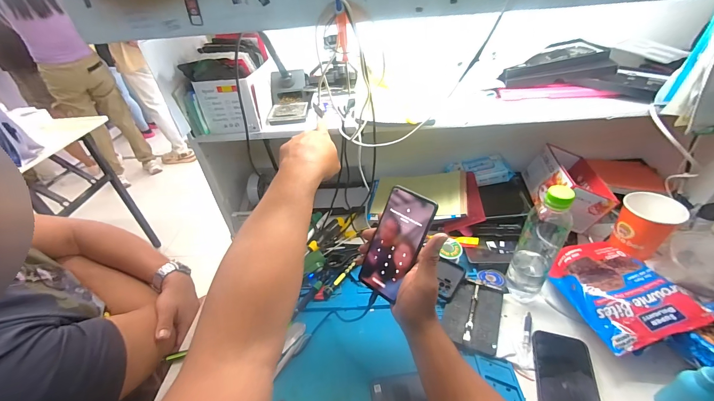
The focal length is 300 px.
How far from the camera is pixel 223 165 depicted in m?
0.65

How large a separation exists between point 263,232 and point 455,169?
1.843 feet

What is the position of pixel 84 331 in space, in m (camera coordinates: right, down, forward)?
(-0.380, 0.182, 0.425)

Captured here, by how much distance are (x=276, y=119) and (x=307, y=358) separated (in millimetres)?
420

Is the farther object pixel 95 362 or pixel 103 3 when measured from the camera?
pixel 95 362

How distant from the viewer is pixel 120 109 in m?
2.26

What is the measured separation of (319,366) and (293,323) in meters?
0.09

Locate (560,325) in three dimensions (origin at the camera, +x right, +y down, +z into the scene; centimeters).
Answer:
(33.9, 20.9, 51.0)

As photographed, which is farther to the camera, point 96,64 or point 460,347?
point 96,64

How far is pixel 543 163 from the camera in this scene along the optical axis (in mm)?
668

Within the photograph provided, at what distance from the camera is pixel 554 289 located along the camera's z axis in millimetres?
550

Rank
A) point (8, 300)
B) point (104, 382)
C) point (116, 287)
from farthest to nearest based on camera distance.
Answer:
1. point (116, 287)
2. point (104, 382)
3. point (8, 300)

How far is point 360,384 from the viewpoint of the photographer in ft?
1.52

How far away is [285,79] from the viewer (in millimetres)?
595

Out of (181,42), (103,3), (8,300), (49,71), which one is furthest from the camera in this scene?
(49,71)

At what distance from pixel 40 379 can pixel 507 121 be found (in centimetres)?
74.4

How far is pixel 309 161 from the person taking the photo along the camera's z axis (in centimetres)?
42.2

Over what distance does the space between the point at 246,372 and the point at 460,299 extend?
399mm

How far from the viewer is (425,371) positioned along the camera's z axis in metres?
0.38

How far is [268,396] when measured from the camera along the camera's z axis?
27.7cm

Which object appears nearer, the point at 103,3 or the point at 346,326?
the point at 103,3

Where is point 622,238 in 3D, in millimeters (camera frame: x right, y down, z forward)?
(495, 71, 568)

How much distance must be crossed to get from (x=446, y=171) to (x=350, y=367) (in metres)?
0.51
